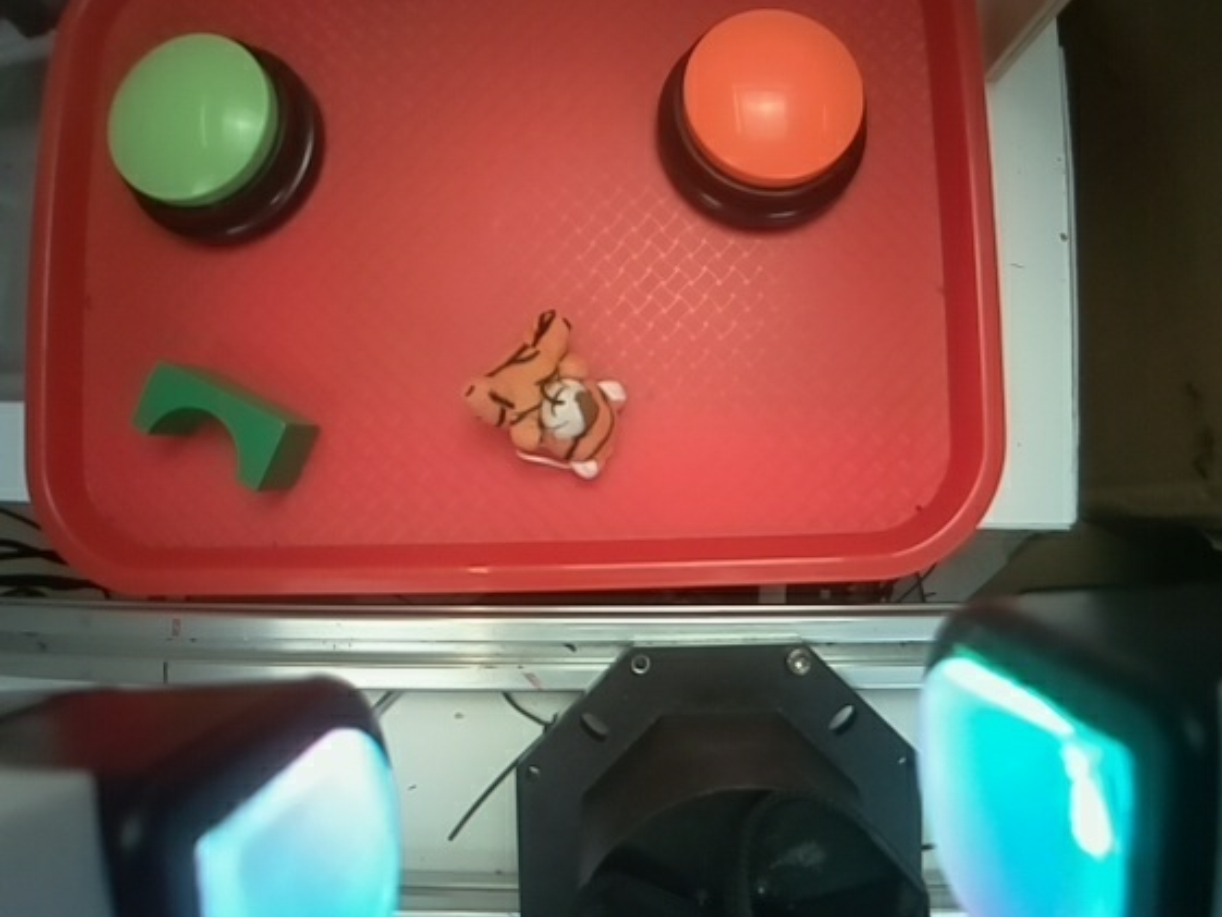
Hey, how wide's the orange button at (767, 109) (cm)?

roughly 7 cm

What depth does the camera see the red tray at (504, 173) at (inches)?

Estimated at 12 in.

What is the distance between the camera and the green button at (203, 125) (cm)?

Close to 26 cm.

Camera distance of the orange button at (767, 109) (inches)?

It's roughly 10 in from the lens.

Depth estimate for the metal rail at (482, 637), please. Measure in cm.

Close to 28 cm.

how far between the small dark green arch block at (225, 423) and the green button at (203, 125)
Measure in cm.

They're about 12 cm apart.

